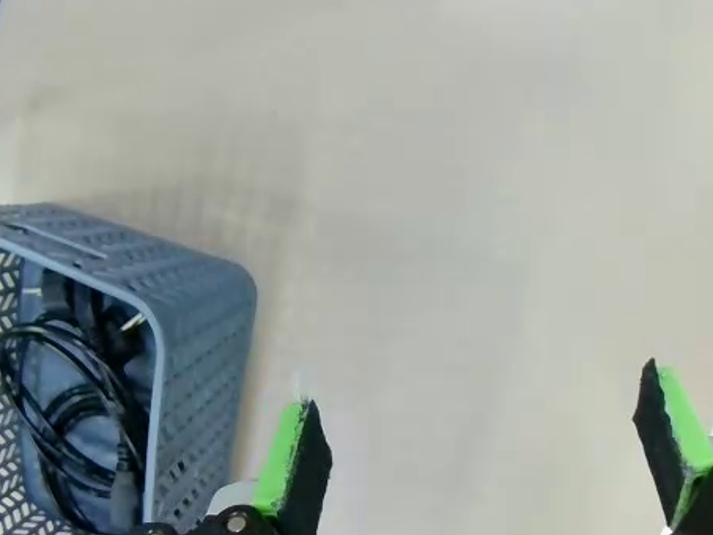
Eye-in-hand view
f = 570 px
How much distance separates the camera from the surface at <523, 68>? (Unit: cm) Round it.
around 30 cm
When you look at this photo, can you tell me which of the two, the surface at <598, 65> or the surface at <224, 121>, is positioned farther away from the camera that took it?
the surface at <224, 121>
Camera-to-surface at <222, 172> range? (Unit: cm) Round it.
around 35 cm
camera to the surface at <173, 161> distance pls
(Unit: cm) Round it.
around 36 cm
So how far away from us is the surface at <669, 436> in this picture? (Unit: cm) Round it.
around 10 cm
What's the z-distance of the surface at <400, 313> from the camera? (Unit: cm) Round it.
around 34 cm
